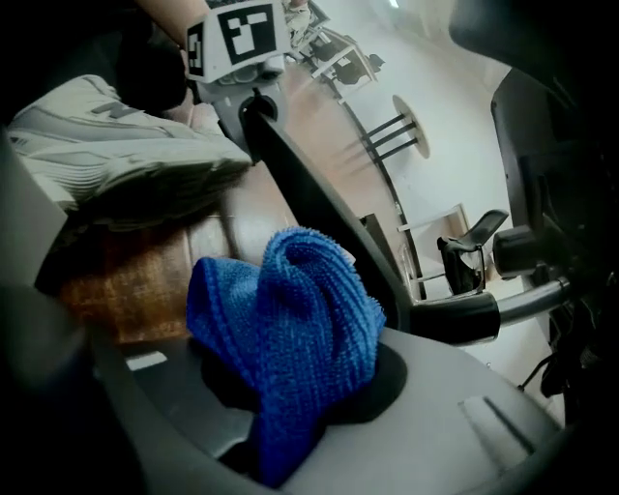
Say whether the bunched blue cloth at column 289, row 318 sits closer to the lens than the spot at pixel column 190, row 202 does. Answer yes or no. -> Yes.
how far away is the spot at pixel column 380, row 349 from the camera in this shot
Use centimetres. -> 5.8 cm from the camera.
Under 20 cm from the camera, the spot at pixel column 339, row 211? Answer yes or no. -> Yes.
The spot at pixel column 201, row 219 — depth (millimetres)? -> 166 mm from the camera.
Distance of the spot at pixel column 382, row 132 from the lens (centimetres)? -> Its depth is about 185.1 cm.
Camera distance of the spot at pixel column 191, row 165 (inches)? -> 3.0 in or so.
